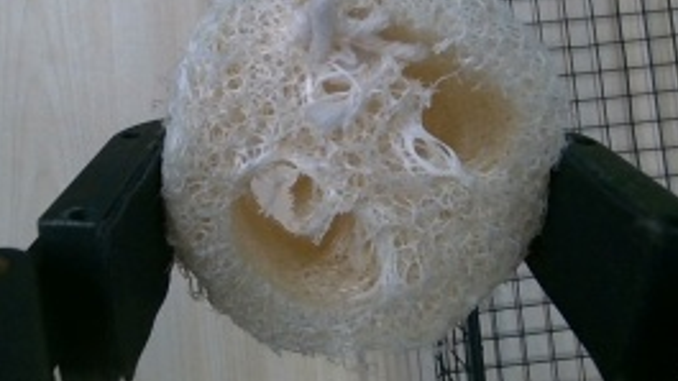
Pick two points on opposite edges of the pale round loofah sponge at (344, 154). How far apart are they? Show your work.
Real size ~ 5.1 cm
Endpoints: (166, 129), (546, 183)
Size in pixels = sqrt((546 - 166)**2 + (183 - 129)**2) = 384 px
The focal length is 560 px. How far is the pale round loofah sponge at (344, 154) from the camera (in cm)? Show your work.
Depth = focal length * real size / size in pixels = 560 * 5.1 / 384 = 7.4 cm
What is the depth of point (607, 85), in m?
0.266
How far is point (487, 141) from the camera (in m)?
0.072
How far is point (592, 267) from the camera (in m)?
0.072
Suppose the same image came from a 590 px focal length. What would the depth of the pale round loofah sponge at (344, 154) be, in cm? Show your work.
Depth = focal length * real size / size in pixels = 590 * 5.1 / 384 = 7.8 cm
